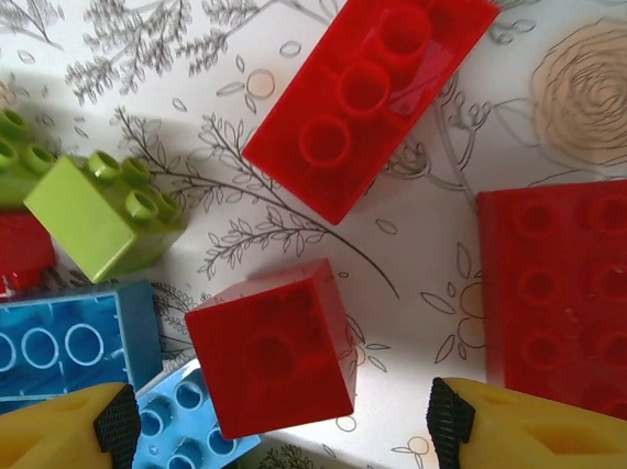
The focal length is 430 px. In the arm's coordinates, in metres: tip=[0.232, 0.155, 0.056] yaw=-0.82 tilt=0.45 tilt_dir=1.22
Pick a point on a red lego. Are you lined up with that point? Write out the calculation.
Red lego: at (273, 341)
Going straight down, the gripper lands at: (287, 392)
Offset right in the image ≈ -0.003 m
Offset up in the image ≈ 0.011 m
Image right, in the arm's axes = (cos(yaw), sin(yaw)) = (cos(-0.82), sin(-0.82)) = (0.682, -0.731)
Image up, in the arm's axes = (-sin(yaw), cos(yaw)) = (0.731, 0.682)
Move = offset right * image right + offset up * image up = -0.003 * (0.682, -0.731) + 0.011 * (0.731, 0.682) = (0.006, 0.010) m
Target = tip + move = (0.232, 0.155) + (0.006, 0.010) = (0.238, 0.165) m
Distance to move = sqrt(0.006^2 + 0.010^2) = 0.012 m
Lined up (within 0.02 m)? 0.012 < 0.02, so yes
